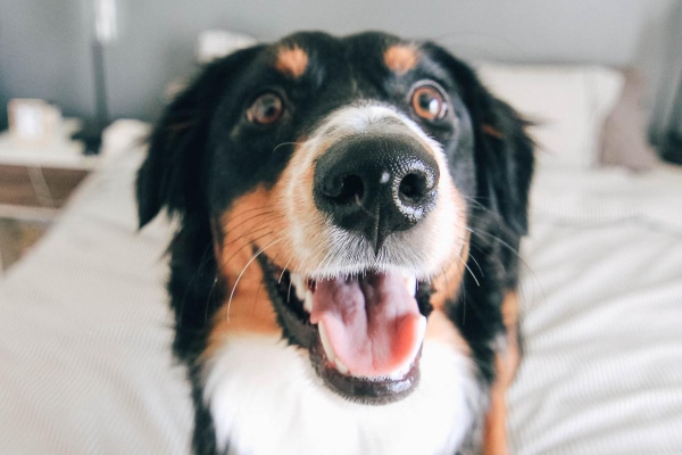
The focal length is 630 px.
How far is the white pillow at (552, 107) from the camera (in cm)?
75.4
